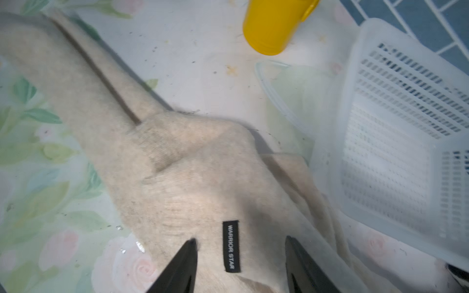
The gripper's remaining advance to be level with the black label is 35 mm.
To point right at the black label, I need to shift 5 mm to the left and 51 mm down.
